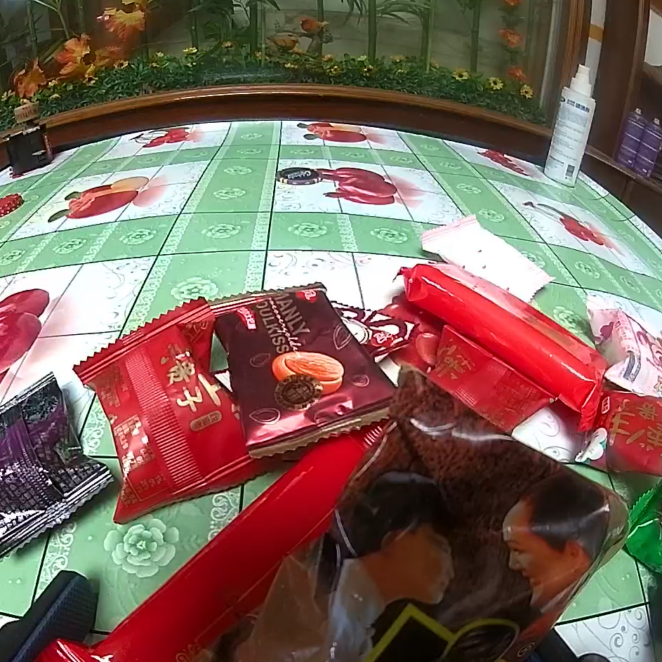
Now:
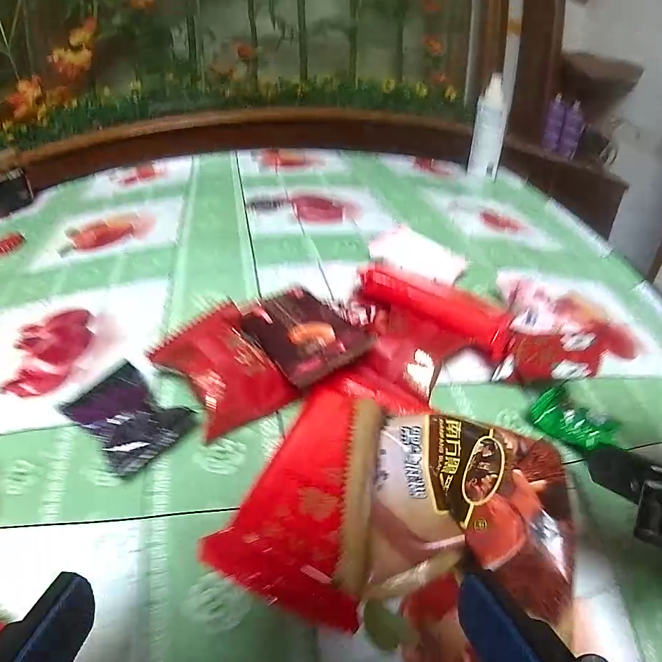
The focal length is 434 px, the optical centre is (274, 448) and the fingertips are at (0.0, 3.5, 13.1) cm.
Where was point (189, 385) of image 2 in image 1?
[112, 430]
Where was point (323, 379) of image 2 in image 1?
[310, 446]
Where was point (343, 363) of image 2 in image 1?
[346, 428]
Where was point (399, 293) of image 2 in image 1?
[456, 307]
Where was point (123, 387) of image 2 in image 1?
[24, 423]
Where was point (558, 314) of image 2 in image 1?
[661, 368]
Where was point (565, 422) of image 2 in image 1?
out of view
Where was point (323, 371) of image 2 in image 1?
[309, 436]
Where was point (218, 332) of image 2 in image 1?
[165, 354]
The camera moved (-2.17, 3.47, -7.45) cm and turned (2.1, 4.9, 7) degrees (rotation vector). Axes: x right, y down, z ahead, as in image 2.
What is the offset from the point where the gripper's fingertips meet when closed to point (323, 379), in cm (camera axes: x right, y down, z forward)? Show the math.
Match in image 1: (310, 446)
Lens distortion: small
Without the rotation = (310, 446) rotated by (-2.1, -4.9, -7) degrees = (273, 460)
Disparity in y = 460 - 379 = 81 px
Pixels from centre = 460 - 448 = 12 px
Depth = (focal length × move down - pixels from centre × move ahead) / disparity = (434 × 3.47 - 12 × (-7.45)) / 81 = (1505.98 - (-89.4)) / 81 = 1595.38 / 81 = 19.7 cm
Right of the camera = (x - centre x) × depth / focal length = (323 - 274) × 19.7 / 434 = 2.2 cm
Down from the camera = (y - centre y) × depth / focal length = (379 - 448) × 19.7 / 434 = -3.1 cm
From the fingertips = (right, down, depth) - fingertips = (2.2, -3.1, 19.7) - (0.0, 3.5, 13.1) = (2.2, -6.6, 6.6) cm
Would the fingertips close on that exact spot? no
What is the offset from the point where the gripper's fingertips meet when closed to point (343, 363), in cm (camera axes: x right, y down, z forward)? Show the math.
Match in image 1: (346, 428)
Lens distortion: small
Without the rotation = (346, 428) rotated by (-2.1, -4.9, -7) degrees = (306, 438)
Disparity in y = 438 - 363 = 75 px
Pixels from centre = 438 - 448 = -10 px
Depth = (focal length × move down - pixels from centre × move ahead) / disparity = (434 × 3.47 - (-10) × (-7.45)) / 75 = (1505.98 - 74.5) / 75 = 1431.48 / 75 = 19.1 cm
Right of the camera = (x - centre x) × depth / focal length = (343 - 274) × 19.1 / 434 = 3.0 cm
Down from the camera = (y - centre y) × depth / focal length = (363 - 448) × 19.1 / 434 = -3.7 cm
From the fingertips = (right, down, depth) - fingertips = (3.0, -3.7, 19.1) - (0.0, 3.5, 13.1) = (3.0, -7.2, 6.0) cm
Would the fingertips close on that exact spot? no
